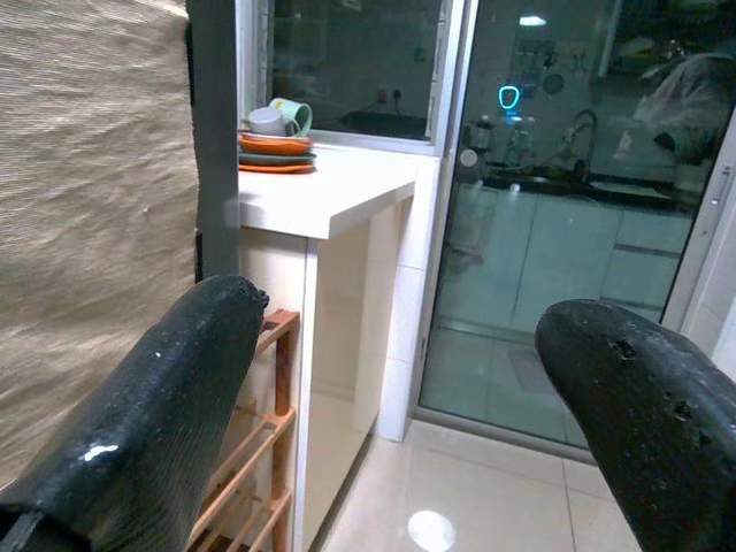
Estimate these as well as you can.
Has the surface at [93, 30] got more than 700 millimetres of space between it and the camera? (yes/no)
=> no
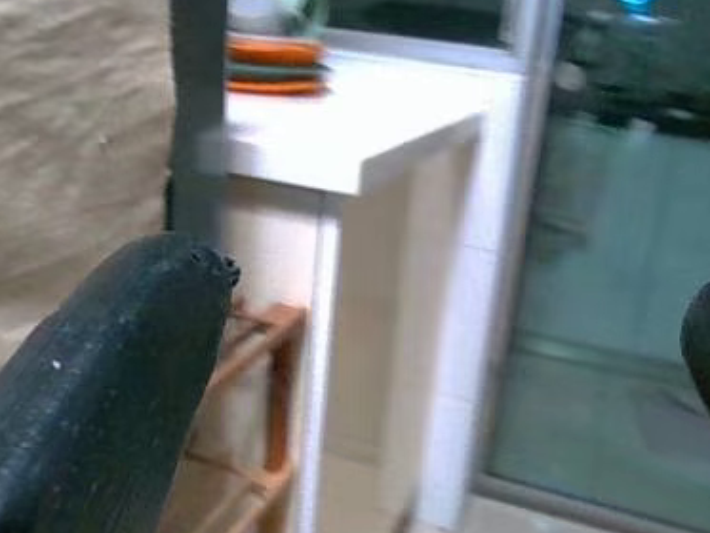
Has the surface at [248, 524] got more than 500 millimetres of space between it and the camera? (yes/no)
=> yes
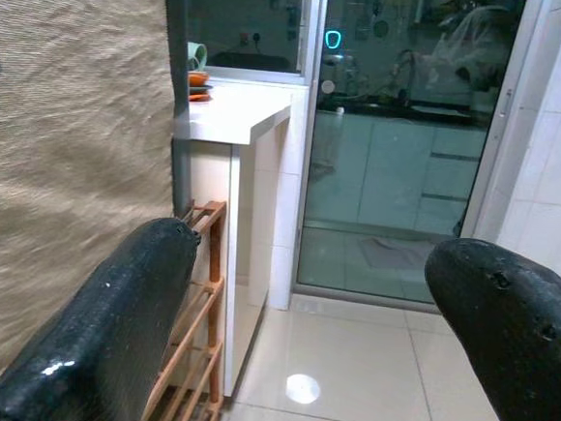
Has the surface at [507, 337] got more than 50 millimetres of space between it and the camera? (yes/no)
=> yes
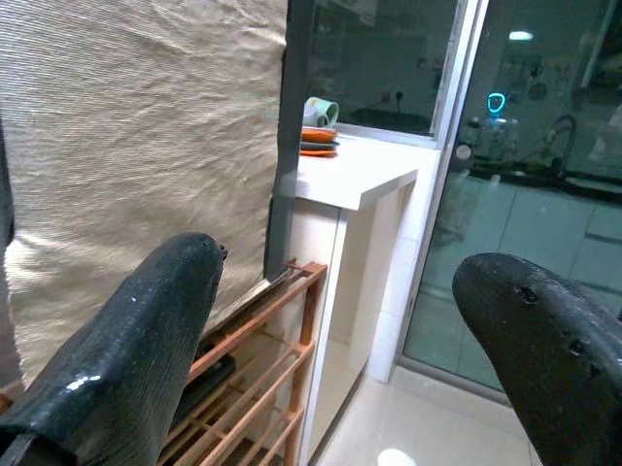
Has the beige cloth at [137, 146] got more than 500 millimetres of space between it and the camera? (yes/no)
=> no
